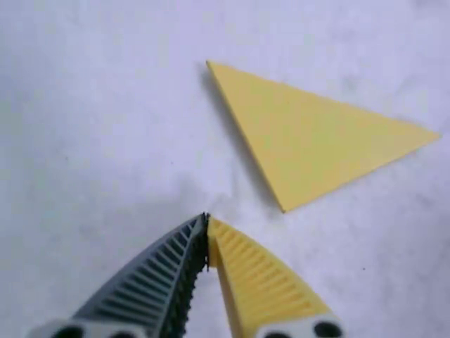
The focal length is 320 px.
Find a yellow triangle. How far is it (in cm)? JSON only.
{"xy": [311, 142], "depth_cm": 12.8}
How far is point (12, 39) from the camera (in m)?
0.139
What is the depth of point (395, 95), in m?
0.133
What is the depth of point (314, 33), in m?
0.133
